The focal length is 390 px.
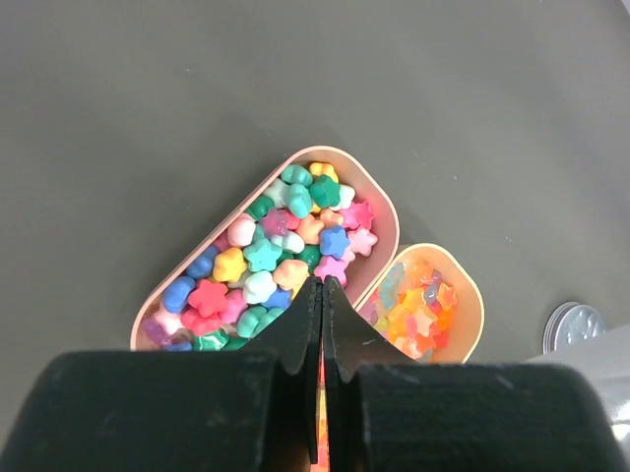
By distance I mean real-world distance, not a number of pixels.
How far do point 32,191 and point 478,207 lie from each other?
349 millimetres

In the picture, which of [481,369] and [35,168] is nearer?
[481,369]

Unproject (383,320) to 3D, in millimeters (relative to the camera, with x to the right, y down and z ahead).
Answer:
(48, 63, 292)

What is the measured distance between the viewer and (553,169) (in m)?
0.404

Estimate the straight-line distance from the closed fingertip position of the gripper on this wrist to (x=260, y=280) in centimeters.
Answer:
10.6

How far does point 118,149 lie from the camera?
0.246m

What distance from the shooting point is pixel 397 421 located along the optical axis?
0.100 feet

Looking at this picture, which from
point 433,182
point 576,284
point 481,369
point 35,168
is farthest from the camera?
point 576,284

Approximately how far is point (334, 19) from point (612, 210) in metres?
0.382

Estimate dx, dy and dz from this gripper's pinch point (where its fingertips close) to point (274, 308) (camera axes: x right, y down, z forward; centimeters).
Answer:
(-3.2, 3.0, 11.3)

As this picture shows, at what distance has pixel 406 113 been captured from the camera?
1.094 feet

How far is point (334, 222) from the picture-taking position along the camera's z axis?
27.8cm

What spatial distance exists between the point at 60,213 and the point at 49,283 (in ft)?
0.140

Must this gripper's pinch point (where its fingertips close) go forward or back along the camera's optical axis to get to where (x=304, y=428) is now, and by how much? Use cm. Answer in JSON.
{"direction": "back", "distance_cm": 9.1}

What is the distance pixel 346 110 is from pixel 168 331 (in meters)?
0.212

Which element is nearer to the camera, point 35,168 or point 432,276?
point 35,168

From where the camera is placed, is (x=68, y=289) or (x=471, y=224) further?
(x=471, y=224)

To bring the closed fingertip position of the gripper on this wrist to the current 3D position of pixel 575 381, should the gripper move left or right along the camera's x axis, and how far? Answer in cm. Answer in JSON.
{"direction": "right", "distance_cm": 2.1}

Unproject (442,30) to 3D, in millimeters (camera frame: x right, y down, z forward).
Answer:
(113, -190, 352)

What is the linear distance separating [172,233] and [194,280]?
40 mm

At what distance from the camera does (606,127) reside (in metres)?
0.441

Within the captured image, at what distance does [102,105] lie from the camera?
243 mm

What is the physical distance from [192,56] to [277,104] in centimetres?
6.6

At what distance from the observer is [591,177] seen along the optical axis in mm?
427

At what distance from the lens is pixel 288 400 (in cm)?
4.6

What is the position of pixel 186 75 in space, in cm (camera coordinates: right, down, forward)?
(-9.2, -11.2, 26.4)

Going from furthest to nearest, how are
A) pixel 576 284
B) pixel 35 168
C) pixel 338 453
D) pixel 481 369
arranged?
pixel 576 284
pixel 35 168
pixel 338 453
pixel 481 369
